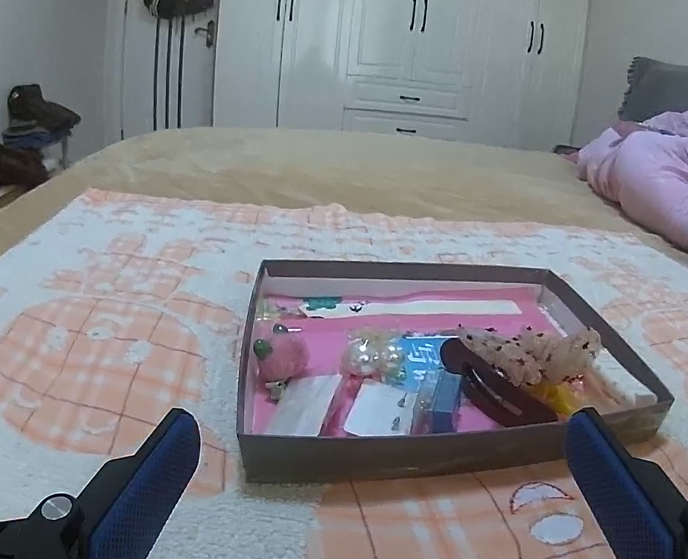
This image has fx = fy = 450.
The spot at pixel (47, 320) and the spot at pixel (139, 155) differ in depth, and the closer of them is the spot at pixel (47, 320).
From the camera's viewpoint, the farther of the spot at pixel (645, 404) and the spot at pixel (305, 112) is the spot at pixel (305, 112).
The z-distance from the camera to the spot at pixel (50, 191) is 74.8 cm.
